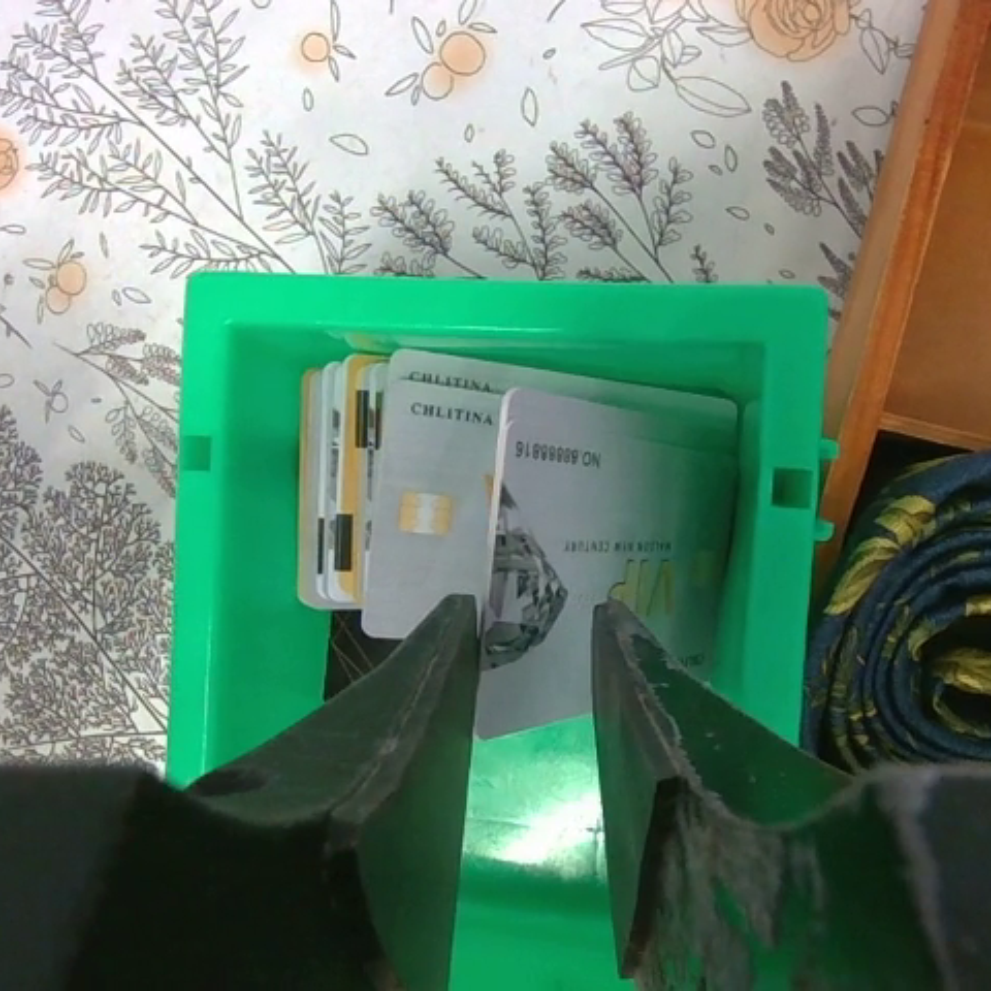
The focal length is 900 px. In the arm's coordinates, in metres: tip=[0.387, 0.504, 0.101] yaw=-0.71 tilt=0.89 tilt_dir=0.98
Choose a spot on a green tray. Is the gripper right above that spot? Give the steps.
Green tray: pixel (702, 339)
Going straight down, the gripper lands at: (534, 615)
Error right in the picture ≈ 0.028 m
Error up in the picture ≈ 0.047 m
Picture right, in the arm's axes = (cos(yaw), sin(yaw)) = (cos(-0.71), sin(-0.71)) = (0.758, -0.652)
Picture up, in the arm's axes = (-sin(yaw), cos(yaw)) = (0.652, 0.758)
Move = error right × picture right + error up × picture up = 0.028 × (0.758, -0.652) + 0.047 × (0.652, 0.758) = (0.052, 0.017) m
New position = tip + move = (0.387, 0.504) + (0.052, 0.017) = (0.439, 0.521) m
Distance to move = √(0.052² + 0.017²) = 0.055 m
Lined up (within 0.02 m)? 0.055 ≥ 0.02, so no
